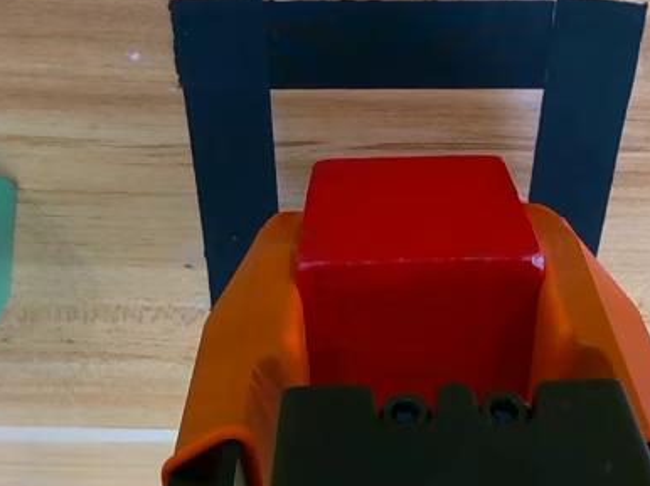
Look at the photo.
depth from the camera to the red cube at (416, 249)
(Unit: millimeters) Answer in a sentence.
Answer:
The z-distance from the camera to the red cube at (416, 249) is 113 mm.
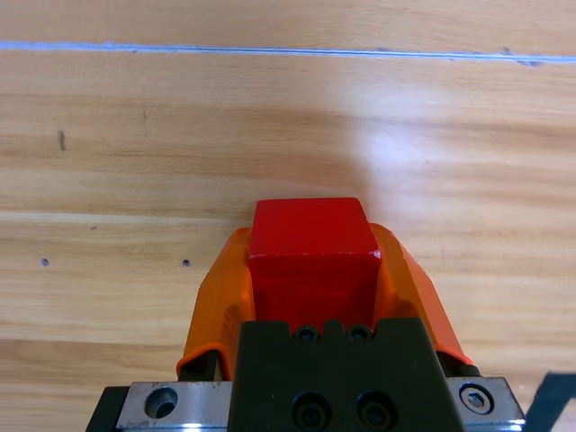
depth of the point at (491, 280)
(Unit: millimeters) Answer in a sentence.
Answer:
The z-distance from the camera to the point at (491, 280) is 163 mm.
